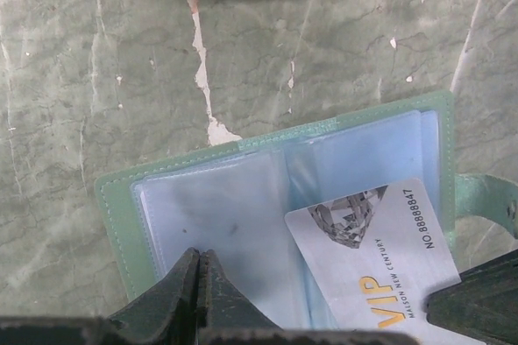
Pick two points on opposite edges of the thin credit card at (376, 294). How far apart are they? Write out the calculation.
True size ≈ 5.3 cm
Edge pixels: (332, 312), (454, 264)
Size in pixels = √((454 − 332)² + (312 − 264)²) = 131 px
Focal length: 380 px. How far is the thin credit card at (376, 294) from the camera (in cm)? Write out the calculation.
Distance from the camera = focal length × true size / size in pixels = 380 × 5.3 / 131 = 15.4 cm
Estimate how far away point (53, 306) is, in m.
0.15
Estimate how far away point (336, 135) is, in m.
0.16
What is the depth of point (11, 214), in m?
0.14
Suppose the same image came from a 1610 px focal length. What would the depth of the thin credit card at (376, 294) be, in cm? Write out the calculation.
Distance from the camera = focal length × true size / size in pixels = 1610 × 5.3 / 131 = 65.1 cm
